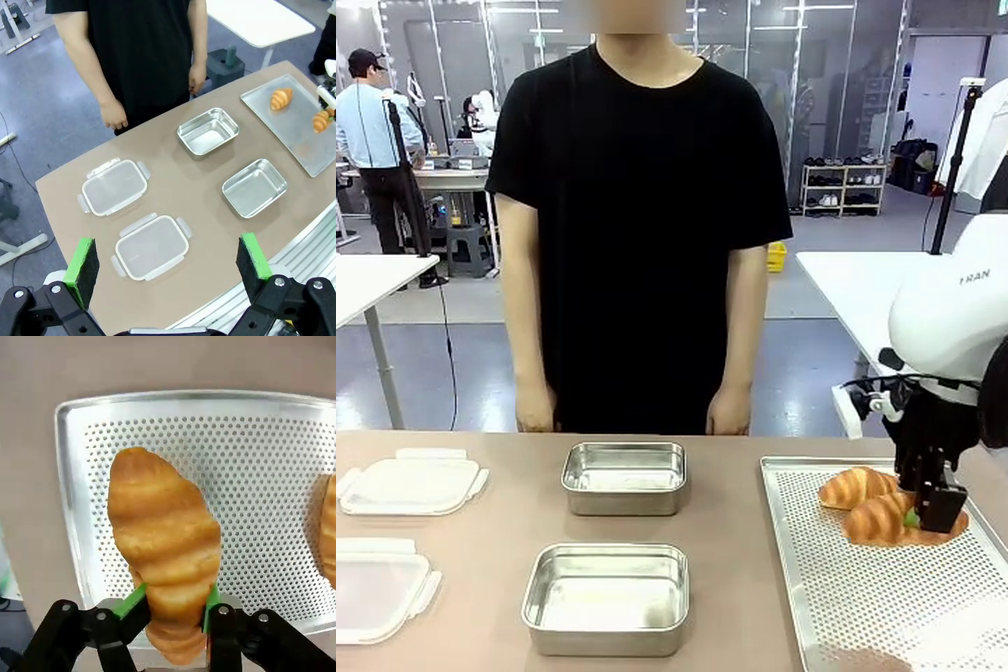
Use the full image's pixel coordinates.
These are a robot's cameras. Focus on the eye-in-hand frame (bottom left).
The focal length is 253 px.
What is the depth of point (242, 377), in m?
0.22
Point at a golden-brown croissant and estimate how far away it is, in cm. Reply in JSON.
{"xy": [164, 539], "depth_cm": 10.8}
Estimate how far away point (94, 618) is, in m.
0.09
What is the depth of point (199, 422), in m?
0.24
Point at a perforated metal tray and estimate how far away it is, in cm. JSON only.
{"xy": [249, 441], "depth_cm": 24.0}
